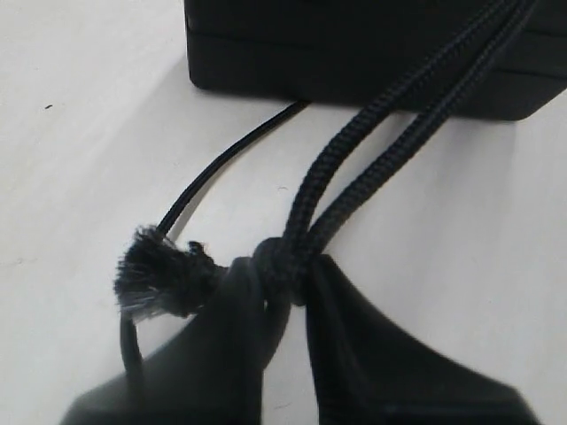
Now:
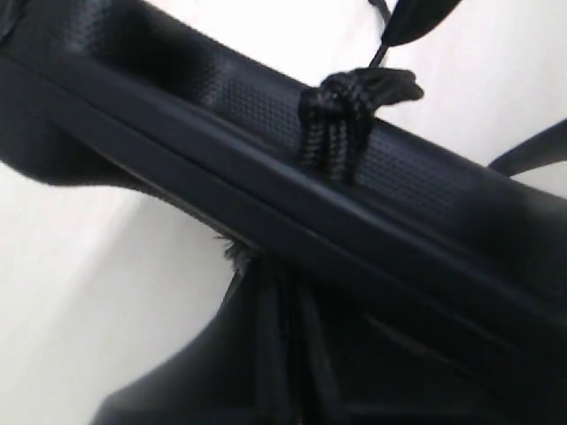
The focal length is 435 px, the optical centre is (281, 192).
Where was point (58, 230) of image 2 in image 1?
[156, 36]
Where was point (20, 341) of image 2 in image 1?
[126, 117]
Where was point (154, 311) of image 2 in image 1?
[242, 114]
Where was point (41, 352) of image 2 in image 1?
[144, 128]
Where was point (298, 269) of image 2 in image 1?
on the gripper
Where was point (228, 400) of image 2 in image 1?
on the gripper
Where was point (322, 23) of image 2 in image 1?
out of view
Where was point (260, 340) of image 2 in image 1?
on the gripper
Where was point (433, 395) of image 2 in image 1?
on the gripper
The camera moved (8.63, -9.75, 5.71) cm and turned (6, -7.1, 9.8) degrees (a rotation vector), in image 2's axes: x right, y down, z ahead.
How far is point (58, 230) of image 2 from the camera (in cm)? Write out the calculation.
Match in image 1: (156, 36)
Lens distortion: small
Without the rotation = (156, 36) rotated by (-6, 7.1, -9.8) degrees = (196, 107)
Shift in x = 196 - 58 = 138 px
Pixels from centre = 196 - 281 = -85 px
Depth = (focal length × move right - pixels from centre × move ahead) / shift = (435 × 8.63 - (-85) × 5.71) / 138 = (3754.05 - (-485.35)) / 138 = 4239.4 / 138 = 30.7 cm
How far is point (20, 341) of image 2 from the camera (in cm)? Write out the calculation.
Match in image 1: (126, 117)
Lens distortion: small
Without the rotation = (126, 117) rotated by (-6, 7.1, -9.8) degrees = (179, 187)
Shift in x = 179 - 20 = 159 px
Pixels from centre = 179 - 281 = -102 px
Depth = (focal length × move right - pixels from centre × move ahead) / shift = (435 × 8.63 - (-102) × 5.71) / 159 = (3754.05 - (-582.42)) / 159 = 4336.47 / 159 = 27.3 cm
